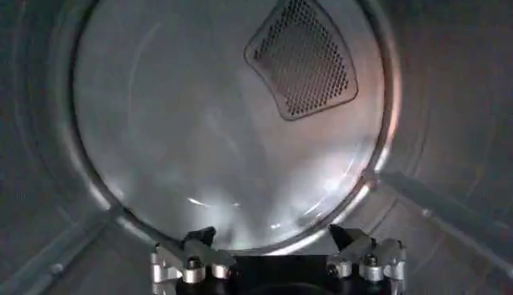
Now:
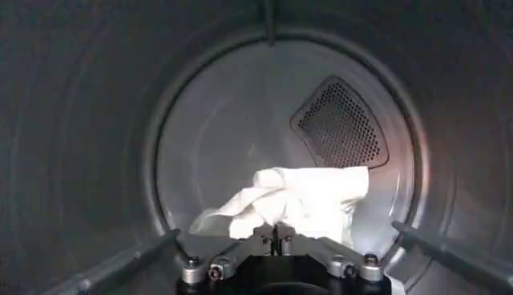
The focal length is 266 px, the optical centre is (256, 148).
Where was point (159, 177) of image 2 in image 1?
[84, 134]
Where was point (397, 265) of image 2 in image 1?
[360, 203]
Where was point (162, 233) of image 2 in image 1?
[102, 199]
